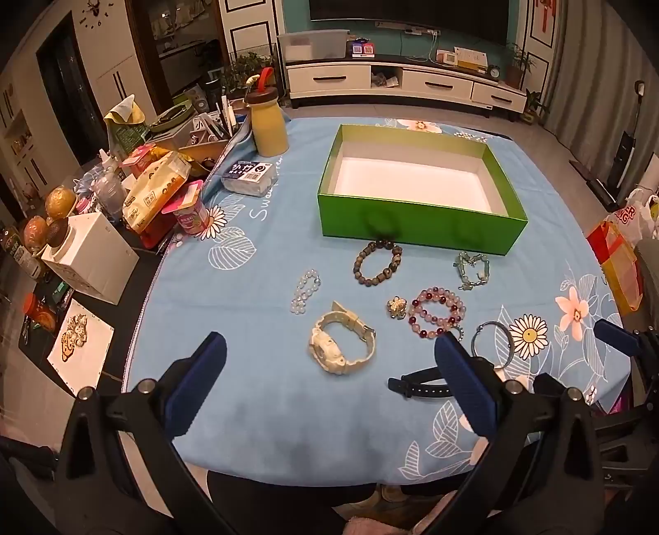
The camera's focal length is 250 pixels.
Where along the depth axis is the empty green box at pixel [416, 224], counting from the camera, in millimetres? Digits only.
300
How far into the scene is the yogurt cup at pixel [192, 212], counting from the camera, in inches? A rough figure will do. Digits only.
13
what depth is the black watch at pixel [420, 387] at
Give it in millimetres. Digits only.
213
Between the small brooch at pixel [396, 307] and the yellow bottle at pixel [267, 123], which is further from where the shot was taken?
yellow bottle
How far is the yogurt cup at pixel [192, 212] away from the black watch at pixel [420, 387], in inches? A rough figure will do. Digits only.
15
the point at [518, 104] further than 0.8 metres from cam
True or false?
true
